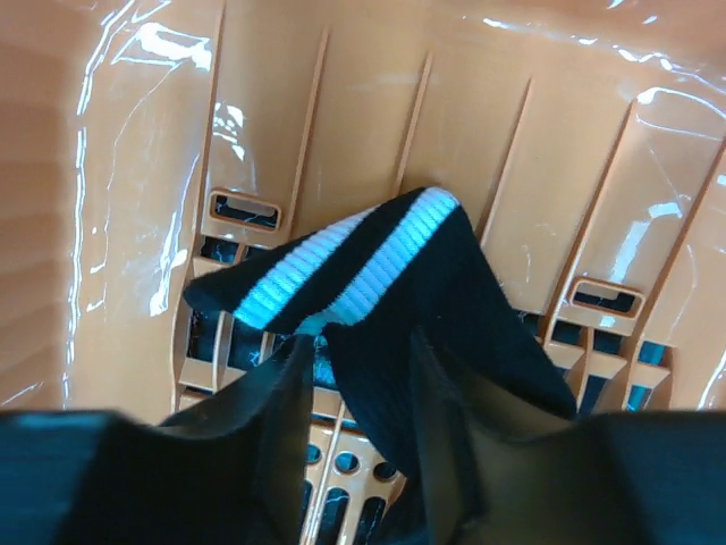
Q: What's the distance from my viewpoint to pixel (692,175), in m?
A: 0.141 m
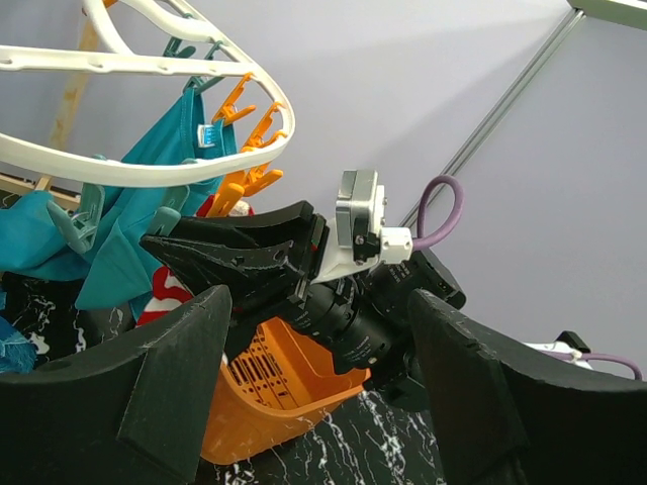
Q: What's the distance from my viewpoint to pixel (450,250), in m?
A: 1.167 m
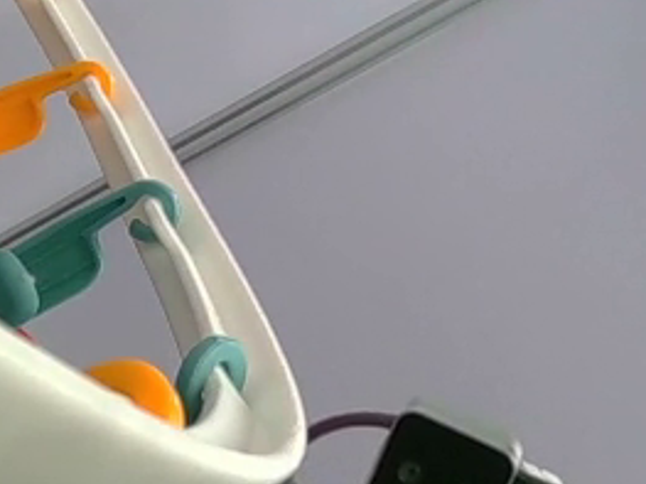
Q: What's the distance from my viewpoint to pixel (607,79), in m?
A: 1.107 m
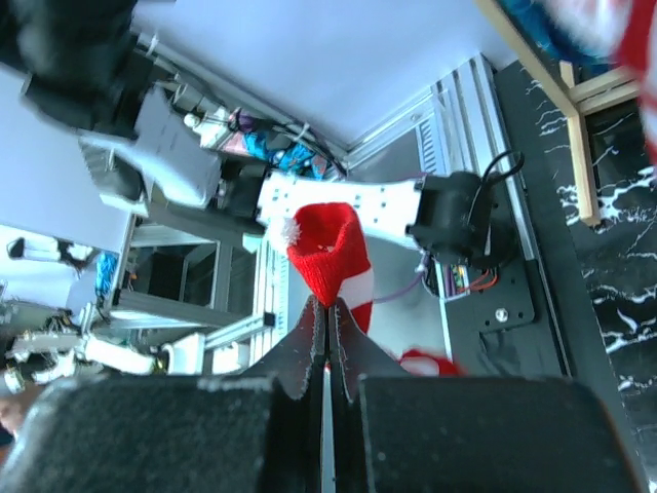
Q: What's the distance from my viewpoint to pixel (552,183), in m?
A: 0.467 m
